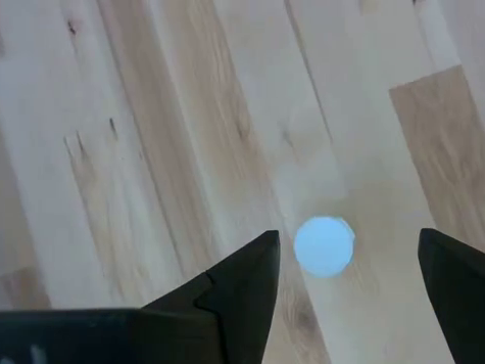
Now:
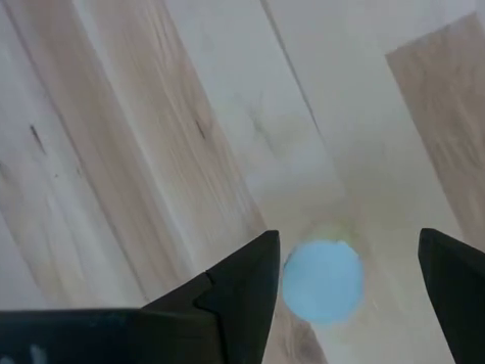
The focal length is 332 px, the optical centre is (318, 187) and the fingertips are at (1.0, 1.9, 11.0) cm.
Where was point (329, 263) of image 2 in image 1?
[329, 232]
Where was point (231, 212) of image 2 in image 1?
[255, 199]
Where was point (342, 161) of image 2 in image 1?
[347, 167]
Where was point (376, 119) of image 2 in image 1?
[377, 138]
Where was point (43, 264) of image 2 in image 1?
[102, 232]
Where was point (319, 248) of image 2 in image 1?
[322, 223]
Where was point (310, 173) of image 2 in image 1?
[321, 174]
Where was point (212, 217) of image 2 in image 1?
[241, 202]
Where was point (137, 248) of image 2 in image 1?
[179, 225]
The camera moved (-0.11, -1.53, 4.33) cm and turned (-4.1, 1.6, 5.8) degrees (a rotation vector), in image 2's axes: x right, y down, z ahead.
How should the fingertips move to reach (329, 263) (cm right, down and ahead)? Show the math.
In image 1: (329, 232)
Lens distortion: small
Without the rotation = (329, 232) rotated by (4.1, -1.6, -5.8) degrees = (323, 207)
Parallax in y = 207 − 263 = -56 px
Pixels from centre = 207 − 187 = 20 px
Depth = (focal length × move down − pixels from centre × move ahead) ÷ parallax = (332 × (-1.53) − 20 × 4.33) ÷ (-56) = (-507.96 − 86.6) ÷ (-56) = -594.56 ÷ (-56) = 10.6 cm
Right of the camera = (x − centre x) × depth ÷ focal length = (329 − 318) × 10.6 ÷ 332 = 0.4 cm
Down from the camera = (y − centre y) × depth ÷ focal length = (263 − 187) × 10.6 ÷ 332 = 2.4 cm
From the fingertips = (right, down, depth) − fingertips = (0.4, 2.4, 10.6) − (1.0, 1.9, 11.0) = (-0.6, 0.5, -0.4) cm
Would closing now pinch that exact spot? yes
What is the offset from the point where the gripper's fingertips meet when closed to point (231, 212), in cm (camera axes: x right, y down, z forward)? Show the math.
In image 1: (255, 199)
Lens distortion: small
Without the rotation = (255, 199) rotated by (4.1, -1.6, -5.8) degrees = (246, 182)
Parallax in y = 182 − 212 = -30 px
Pixels from centre = 182 − 187 = -5 px
Depth = (focal length × move down − pixels from centre × move ahead) ÷ parallax = (332 × (-1.53) − (-5) × 4.33) ÷ (-30) = (-507.96 − (-21.65)) ÷ (-30) = -486.31 ÷ (-30) = 16.2 cm
Right of the camera = (x − centre x) × depth ÷ focal length = (231 − 318) × 16.2 ÷ 332 = -4.2 cm
Down from the camera = (y − centre y) × depth ÷ focal length = (212 − 187) × 16.2 ÷ 332 = 1.2 cm
From the fingertips = (right, down, depth) − fingertips = (-4.2, 1.2, 16.2) − (1.0, 1.9, 11.0) = (-5.2, -0.7, 5.2) cm
Would closing now pinch that exact spot? no
